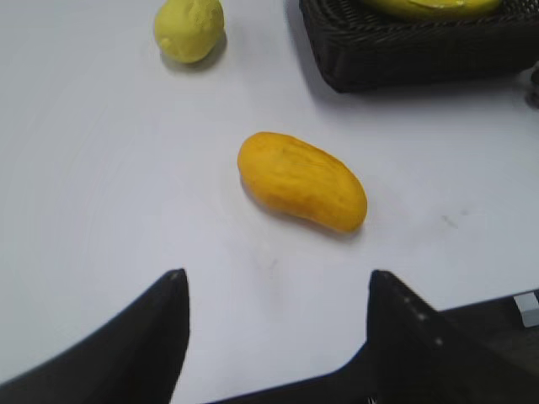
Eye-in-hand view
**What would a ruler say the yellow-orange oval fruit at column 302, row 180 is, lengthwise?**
113 millimetres.

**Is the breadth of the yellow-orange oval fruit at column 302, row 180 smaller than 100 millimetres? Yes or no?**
Yes

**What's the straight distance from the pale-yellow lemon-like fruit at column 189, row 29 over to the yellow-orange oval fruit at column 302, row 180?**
Roughly 190 millimetres in a straight line.

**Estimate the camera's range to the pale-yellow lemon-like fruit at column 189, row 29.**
It's roughly 394 millimetres from the lens.

